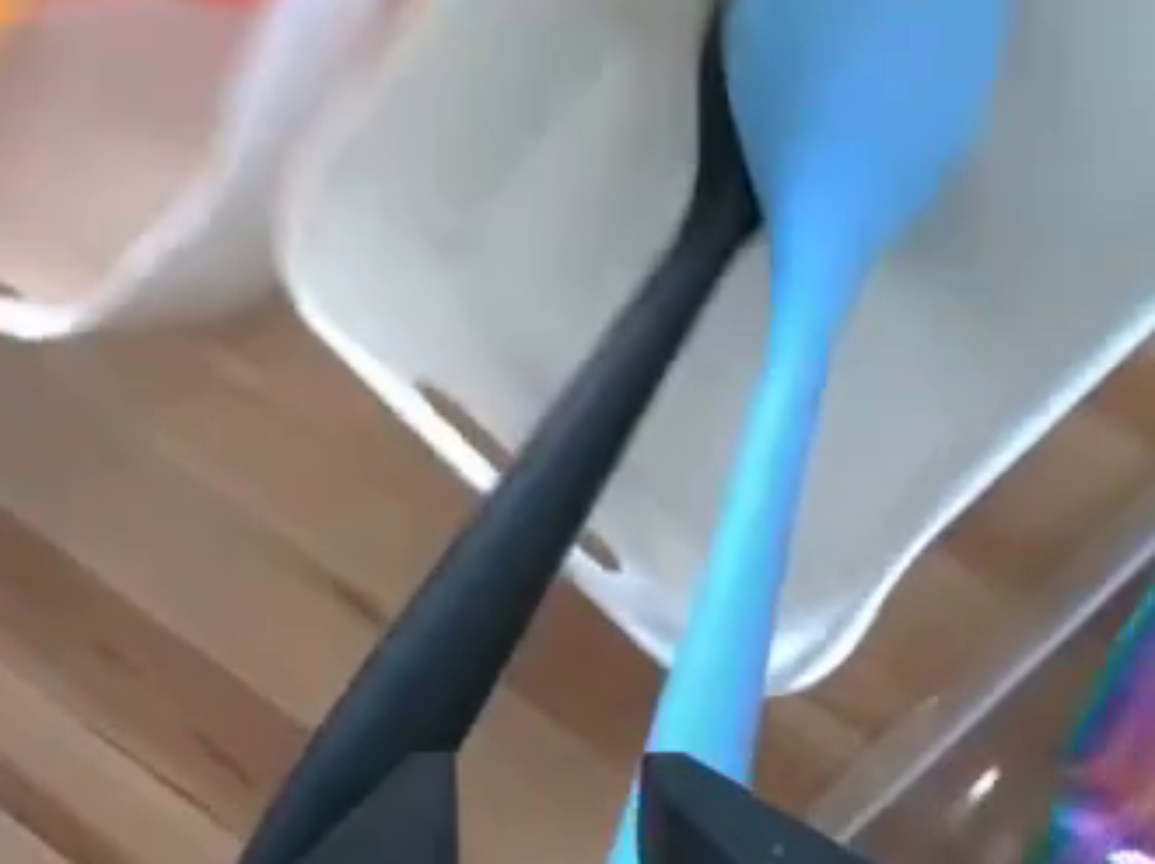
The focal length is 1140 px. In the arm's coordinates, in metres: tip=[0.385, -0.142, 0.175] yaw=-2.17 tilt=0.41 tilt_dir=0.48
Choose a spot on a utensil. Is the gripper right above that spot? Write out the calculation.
Utensil: pixel (866, 43)
Where the gripper would land: (768, 558)
Gap right in the image ≈ 0.018 m
Gap up in the image ≈ 0.103 m
Image right, in the arm's axes = (cos(yaw), sin(yaw)) = (cos(-2.17), sin(-2.17)) = (-0.564, -0.826)
Image up, in the arm's axes = (-sin(yaw), cos(yaw)) = (0.826, -0.564)
Move = gap right * image right + gap up * image up = 0.018 * (-0.564, -0.826) + 0.103 * (0.826, -0.564) = (0.075, -0.073) m
Goal = tip + move = (0.385, -0.142) + (0.075, -0.073) = (0.460, -0.215) m
Distance to move = sqrt(0.075^2 + (-0.073)^2) = 0.105 m
Lined up (within 0.02 m)? 0.105 >= 0.02, so no
